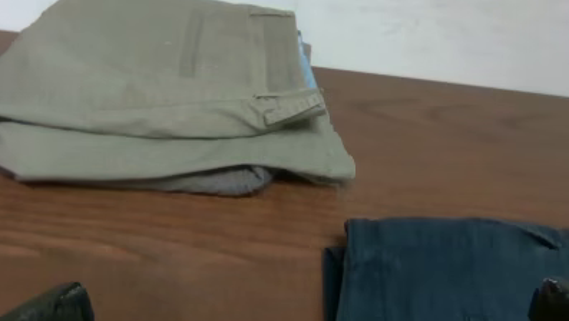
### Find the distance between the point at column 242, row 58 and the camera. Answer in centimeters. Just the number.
44.9

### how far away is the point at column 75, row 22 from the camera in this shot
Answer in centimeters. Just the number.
43.6

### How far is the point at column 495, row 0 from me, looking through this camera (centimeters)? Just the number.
57.3

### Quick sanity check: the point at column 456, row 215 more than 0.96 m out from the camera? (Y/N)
N

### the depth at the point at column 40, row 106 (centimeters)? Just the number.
35.1

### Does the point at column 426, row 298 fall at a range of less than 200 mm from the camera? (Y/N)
N

